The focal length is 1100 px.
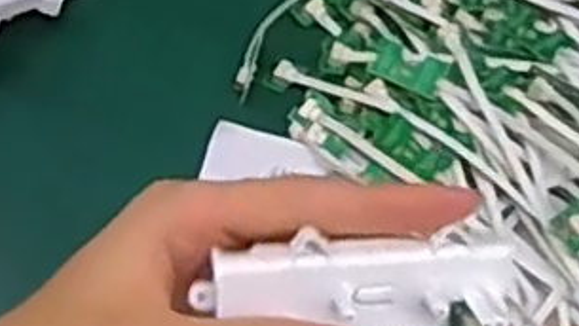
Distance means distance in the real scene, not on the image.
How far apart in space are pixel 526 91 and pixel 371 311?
0.179 metres

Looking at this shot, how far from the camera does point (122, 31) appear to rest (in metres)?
0.499

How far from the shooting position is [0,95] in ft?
1.561

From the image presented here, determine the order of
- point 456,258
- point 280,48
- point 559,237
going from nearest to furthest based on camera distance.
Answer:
point 456,258 < point 559,237 < point 280,48

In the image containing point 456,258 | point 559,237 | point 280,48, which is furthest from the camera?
point 280,48

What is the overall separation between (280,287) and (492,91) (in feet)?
0.625

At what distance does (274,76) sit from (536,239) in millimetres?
128

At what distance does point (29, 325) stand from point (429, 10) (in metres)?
0.248

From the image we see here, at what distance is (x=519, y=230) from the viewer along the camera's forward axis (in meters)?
0.451

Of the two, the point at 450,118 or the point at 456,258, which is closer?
the point at 456,258

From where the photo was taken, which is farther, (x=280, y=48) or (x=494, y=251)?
(x=280, y=48)

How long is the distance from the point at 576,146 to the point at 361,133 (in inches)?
3.36

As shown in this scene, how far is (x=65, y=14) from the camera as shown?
487 millimetres

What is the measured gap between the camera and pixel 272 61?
1.563 ft

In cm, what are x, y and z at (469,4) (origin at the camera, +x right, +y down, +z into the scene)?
(7.6, -6.7, 48.7)

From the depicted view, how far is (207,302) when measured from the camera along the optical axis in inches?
12.07

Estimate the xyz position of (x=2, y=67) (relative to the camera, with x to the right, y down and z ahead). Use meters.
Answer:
(-0.125, -0.042, 0.475)

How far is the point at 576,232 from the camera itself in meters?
0.428

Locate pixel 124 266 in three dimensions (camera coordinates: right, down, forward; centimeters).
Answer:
(-4.7, 2.9, 30.9)

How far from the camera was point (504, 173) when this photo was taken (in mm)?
449

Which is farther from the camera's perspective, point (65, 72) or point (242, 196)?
point (65, 72)

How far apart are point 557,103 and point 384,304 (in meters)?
0.178

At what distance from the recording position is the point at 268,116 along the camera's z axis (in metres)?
0.471
